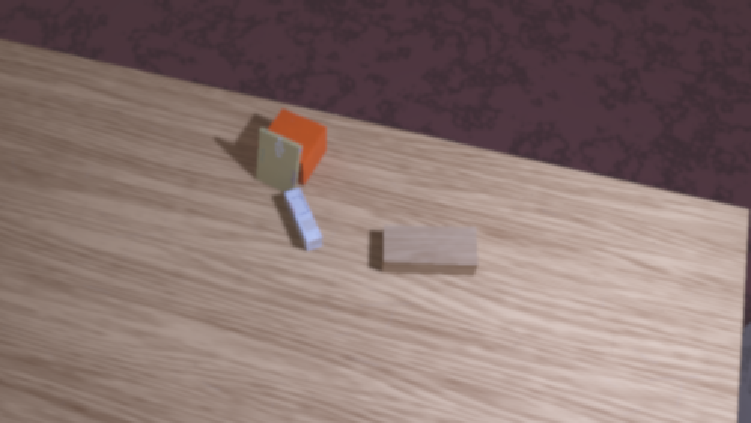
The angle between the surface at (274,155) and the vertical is 16°.
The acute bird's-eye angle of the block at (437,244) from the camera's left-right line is 0°.
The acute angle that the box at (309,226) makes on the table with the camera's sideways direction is 67°.
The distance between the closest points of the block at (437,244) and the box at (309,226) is 7.4 cm.
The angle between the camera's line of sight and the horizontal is 59°.
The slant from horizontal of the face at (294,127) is 0°.
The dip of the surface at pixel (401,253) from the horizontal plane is 0°.
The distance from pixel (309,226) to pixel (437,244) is 15.3 cm.
